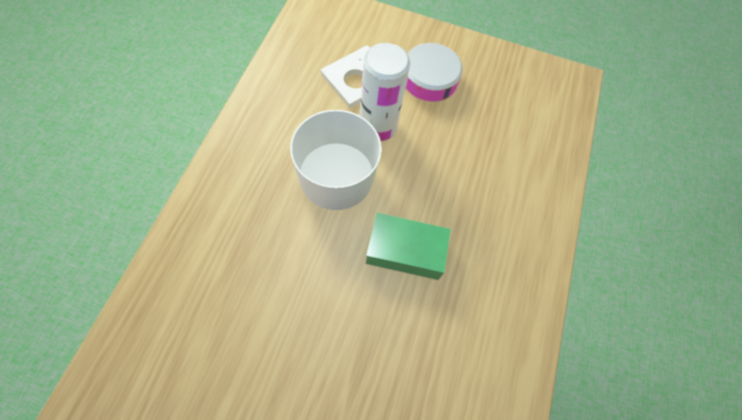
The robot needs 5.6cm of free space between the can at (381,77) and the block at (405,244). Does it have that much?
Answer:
Yep.
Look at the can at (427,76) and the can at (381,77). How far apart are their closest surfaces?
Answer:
About 4.7cm.
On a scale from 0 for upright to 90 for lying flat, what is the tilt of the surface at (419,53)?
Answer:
About 90 deg.
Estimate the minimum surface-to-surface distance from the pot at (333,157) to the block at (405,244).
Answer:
About 3.1cm.
